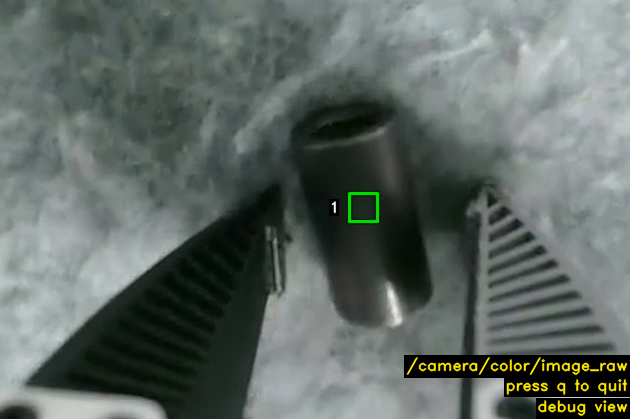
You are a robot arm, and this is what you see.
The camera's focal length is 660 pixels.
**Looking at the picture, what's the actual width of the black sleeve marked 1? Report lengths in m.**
0.017 m

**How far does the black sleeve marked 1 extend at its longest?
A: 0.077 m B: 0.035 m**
B

